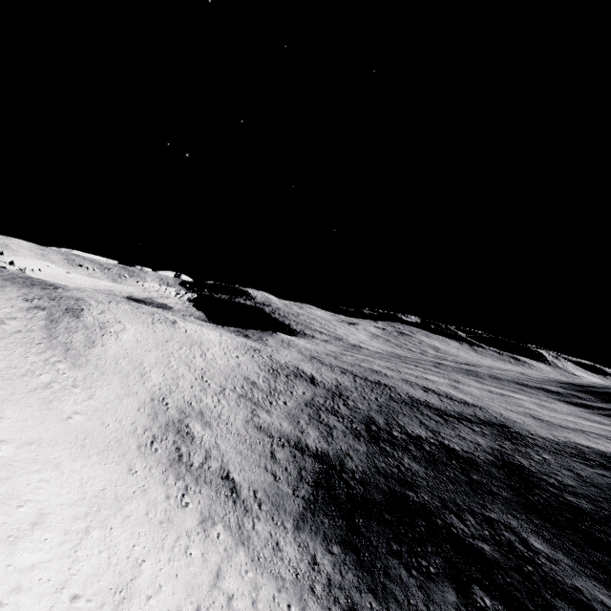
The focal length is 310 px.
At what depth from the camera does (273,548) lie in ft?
93.9

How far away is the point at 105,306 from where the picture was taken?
59.5m

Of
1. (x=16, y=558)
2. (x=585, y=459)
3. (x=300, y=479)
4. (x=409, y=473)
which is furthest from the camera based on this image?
(x=585, y=459)

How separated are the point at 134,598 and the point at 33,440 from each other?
652 inches

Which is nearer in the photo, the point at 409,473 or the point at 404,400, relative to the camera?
the point at 409,473

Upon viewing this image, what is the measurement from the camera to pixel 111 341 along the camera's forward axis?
160ft

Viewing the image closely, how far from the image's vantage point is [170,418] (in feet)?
134

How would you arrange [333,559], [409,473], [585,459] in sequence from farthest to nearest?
[585,459]
[409,473]
[333,559]

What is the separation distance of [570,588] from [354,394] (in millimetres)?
45237

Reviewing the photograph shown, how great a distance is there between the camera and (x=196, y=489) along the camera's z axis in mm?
32281

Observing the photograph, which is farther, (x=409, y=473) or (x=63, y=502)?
(x=409, y=473)

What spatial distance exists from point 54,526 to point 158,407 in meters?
21.9

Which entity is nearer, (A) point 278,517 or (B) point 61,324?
(A) point 278,517

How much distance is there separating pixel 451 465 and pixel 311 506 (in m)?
24.8

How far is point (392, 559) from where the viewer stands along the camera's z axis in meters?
29.4

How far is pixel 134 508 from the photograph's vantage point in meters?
26.1

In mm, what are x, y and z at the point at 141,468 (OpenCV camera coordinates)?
(-16798, 16700, 31344)

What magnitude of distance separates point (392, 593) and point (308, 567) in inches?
289

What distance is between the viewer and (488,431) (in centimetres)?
6247

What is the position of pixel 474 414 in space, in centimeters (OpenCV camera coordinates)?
(3987, 2572, 7188)

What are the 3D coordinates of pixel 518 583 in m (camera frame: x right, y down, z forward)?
(19.49, 25.42, 27.91)

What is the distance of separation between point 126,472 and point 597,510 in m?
56.3

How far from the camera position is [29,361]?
35500 millimetres
